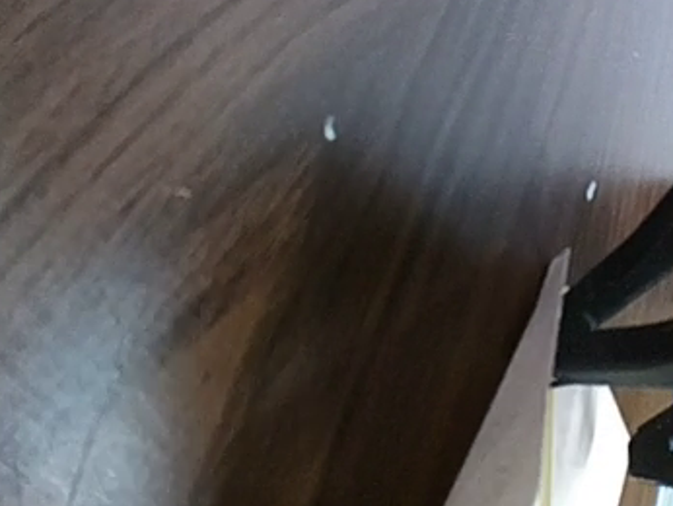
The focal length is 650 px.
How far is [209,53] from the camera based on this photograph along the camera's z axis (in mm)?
77

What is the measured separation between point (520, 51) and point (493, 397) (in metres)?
0.08

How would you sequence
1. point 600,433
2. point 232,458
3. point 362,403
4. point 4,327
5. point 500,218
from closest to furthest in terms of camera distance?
1. point 4,327
2. point 232,458
3. point 362,403
4. point 500,218
5. point 600,433

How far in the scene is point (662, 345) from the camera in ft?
0.37

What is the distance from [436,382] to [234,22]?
0.07 metres

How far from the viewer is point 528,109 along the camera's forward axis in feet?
0.50

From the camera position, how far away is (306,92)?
0.298 feet

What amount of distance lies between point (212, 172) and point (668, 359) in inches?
3.45

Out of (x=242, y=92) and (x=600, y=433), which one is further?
(x=600, y=433)

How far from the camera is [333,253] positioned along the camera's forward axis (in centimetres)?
9.5

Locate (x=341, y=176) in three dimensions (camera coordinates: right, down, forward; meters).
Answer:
(0.001, -0.011, 0.097)

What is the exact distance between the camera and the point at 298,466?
0.09 m

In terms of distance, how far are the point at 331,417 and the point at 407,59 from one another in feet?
0.20

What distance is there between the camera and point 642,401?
0.794ft

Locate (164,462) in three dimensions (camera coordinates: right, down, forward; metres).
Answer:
(-0.020, 0.023, 0.071)

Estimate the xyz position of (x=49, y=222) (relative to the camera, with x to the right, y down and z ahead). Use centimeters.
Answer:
(-2.9, -0.3, 6.1)

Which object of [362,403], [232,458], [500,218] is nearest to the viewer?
[232,458]

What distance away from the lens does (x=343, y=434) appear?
95 mm

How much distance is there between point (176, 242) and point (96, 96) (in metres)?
0.02

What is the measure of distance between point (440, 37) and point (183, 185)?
0.07 m

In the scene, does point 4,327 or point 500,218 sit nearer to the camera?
point 4,327

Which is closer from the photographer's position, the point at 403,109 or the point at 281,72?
the point at 281,72

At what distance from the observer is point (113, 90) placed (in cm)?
6.7
